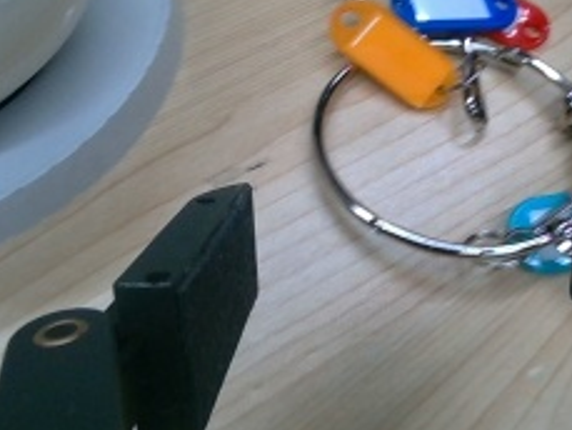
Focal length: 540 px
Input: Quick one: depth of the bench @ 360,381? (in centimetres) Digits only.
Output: 13.4
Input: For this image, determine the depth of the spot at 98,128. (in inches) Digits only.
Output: 6.3
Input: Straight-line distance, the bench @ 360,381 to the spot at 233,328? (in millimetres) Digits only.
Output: 56
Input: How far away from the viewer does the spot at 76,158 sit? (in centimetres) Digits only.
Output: 15.8
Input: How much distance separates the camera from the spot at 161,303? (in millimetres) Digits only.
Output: 70
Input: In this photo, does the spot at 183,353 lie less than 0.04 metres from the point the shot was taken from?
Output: no
